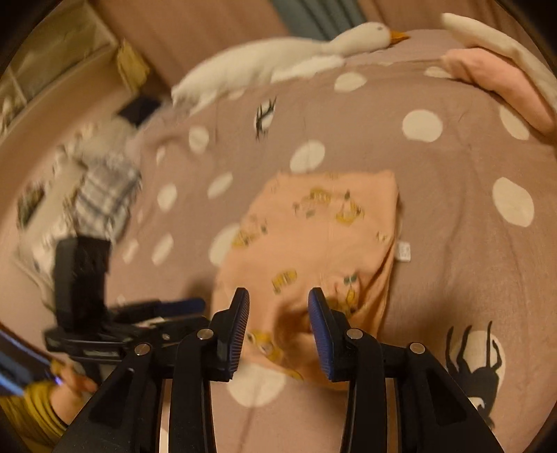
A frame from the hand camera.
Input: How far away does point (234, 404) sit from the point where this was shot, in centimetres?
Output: It's about 15.8 centimetres away.
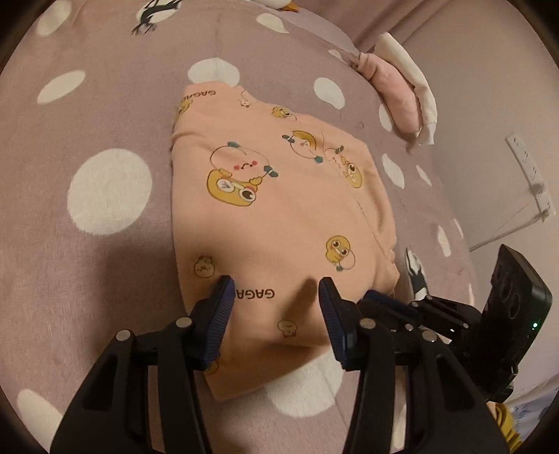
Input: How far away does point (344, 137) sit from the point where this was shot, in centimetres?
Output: It's about 20.7 centimetres away.
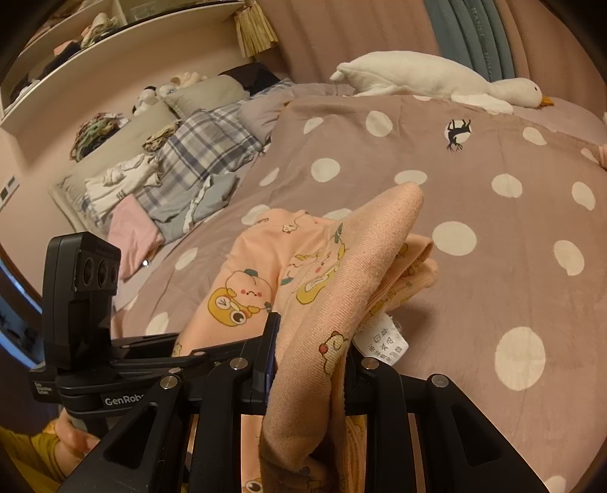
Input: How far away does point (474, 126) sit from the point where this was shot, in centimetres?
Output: It's about 34.8 centimetres away.
